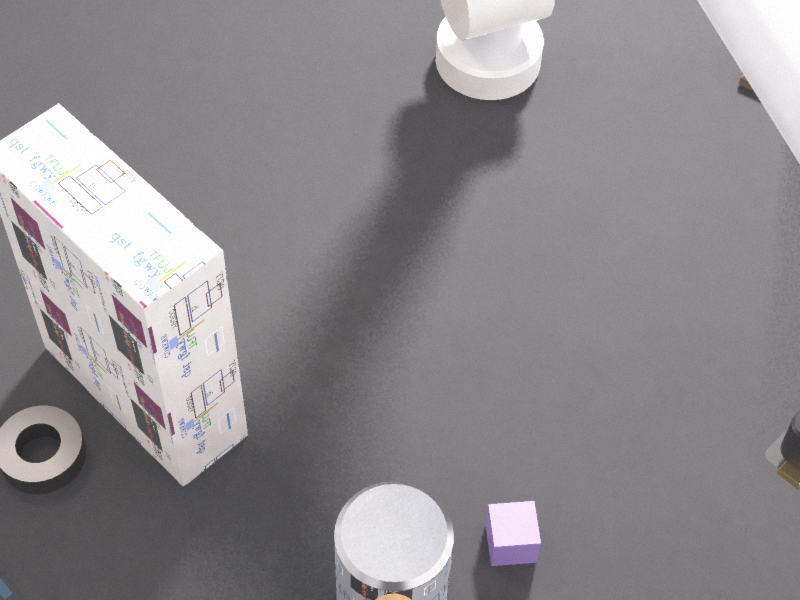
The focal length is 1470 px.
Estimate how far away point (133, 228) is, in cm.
88.5
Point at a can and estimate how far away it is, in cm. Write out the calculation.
Location: (393, 544)
Opposite edges: (334, 540), (453, 540)
Size in the image = 453 − 334 = 119 px
Physical size ≈ 7.3 cm
Depth = focal length × physical size / size in the image = 1470 × 7.3 / 119 = 90.2 cm
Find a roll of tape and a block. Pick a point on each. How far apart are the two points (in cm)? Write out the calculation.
Roll of tape: at (47, 470), depth ≈ 102.6 cm
Block: at (512, 533), depth ≈ 99.2 cm
Offset in the image plane ≈ 32.5 cm
Depth offset = 102.6 − 99.2 = 3.4 cm
Distance = √(offset in the image plane² + depth offset²) = √(32.5² + 3.4²) = 32.7 cm
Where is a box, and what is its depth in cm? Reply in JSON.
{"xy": [124, 292], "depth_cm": 86.2}
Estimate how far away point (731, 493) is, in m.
1.05
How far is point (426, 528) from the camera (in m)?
0.91
